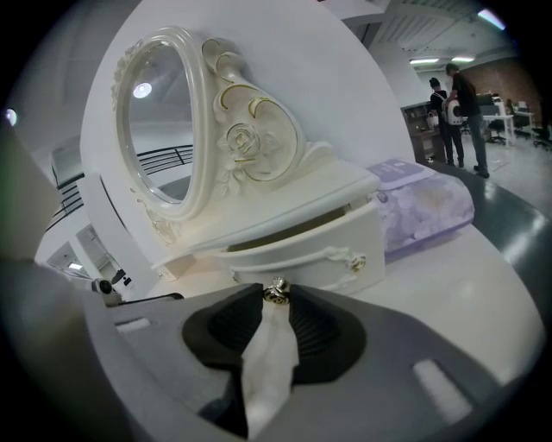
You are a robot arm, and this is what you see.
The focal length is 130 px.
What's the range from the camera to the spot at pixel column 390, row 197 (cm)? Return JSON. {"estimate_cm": 9.8}
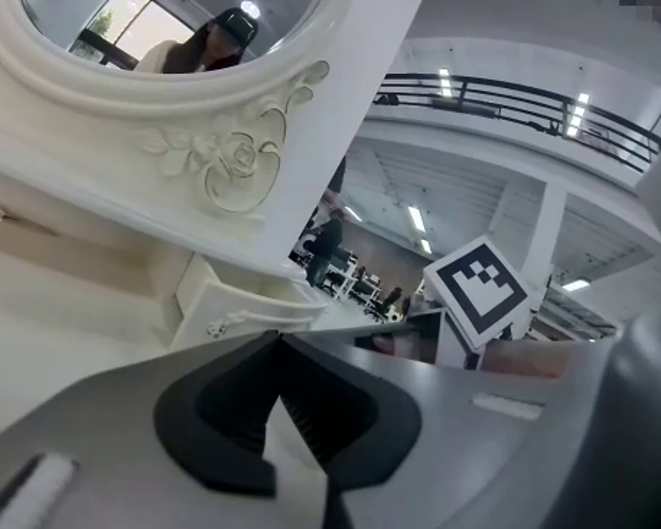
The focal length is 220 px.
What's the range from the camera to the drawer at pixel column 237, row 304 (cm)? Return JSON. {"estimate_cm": 16.5}
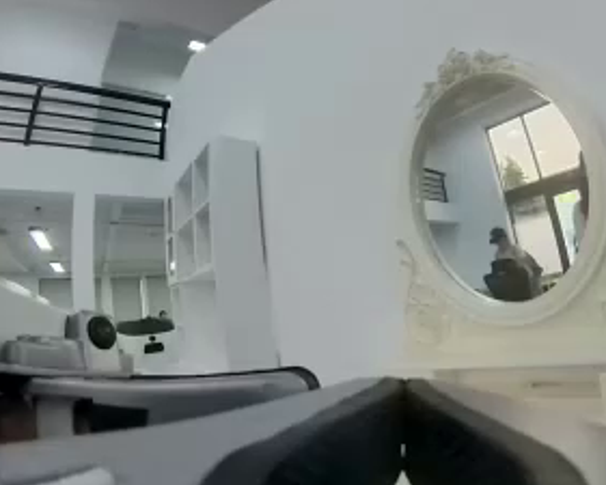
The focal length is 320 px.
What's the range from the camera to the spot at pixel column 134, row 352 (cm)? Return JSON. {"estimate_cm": 259.7}
